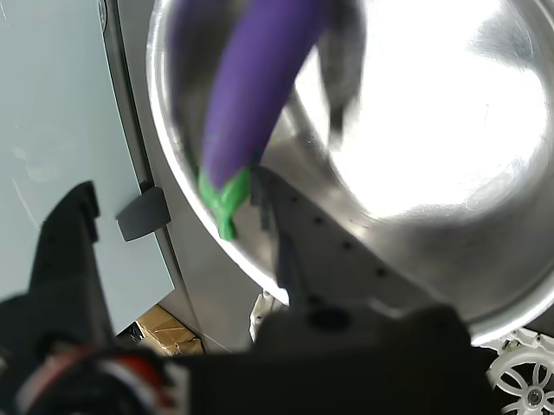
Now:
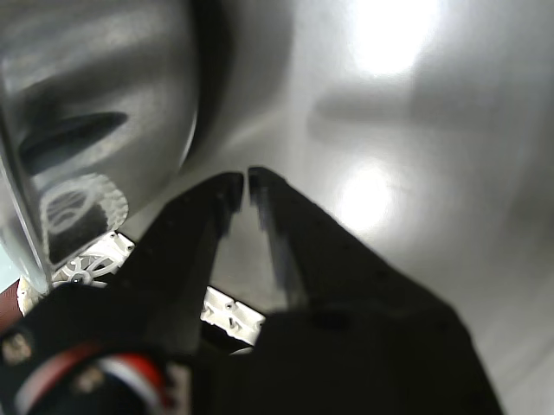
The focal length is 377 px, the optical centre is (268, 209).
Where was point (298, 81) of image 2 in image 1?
out of view
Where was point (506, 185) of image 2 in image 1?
out of view
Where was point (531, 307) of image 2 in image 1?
out of view
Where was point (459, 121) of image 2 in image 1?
out of view
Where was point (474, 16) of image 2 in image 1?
out of view
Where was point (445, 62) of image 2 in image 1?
out of view
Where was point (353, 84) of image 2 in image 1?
out of view
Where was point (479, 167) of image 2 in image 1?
out of view
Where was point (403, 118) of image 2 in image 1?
out of view
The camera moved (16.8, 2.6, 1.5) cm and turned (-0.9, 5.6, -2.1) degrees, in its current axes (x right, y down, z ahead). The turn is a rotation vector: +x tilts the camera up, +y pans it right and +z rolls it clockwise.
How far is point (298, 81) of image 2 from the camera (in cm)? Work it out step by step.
Same point in image 1: out of view, so can't triangulate
Depth ~ 13.8 cm
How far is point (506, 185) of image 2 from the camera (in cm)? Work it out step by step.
Same point in image 1: out of view, so can't triangulate
Depth ~ 10.7 cm
